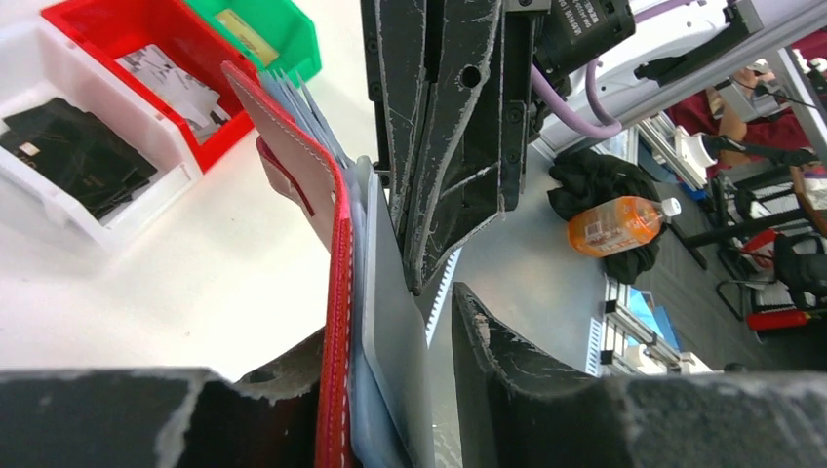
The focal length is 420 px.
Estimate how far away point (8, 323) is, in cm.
34.9
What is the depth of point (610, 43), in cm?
23.0
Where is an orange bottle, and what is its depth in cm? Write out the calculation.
Pixel: (612, 228)
Edge pixels: (617, 199), (632, 248)
Apparent size = sqrt((632 - 617)**2 + (248 - 199)**2) = 51 px
Real size ~ 9.8 cm
Distance = focal length * real size / apparent size = 420 * 9.8 / 51 = 80.7 cm
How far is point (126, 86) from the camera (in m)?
0.389
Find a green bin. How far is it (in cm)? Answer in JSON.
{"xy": [274, 19], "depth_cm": 55.3}
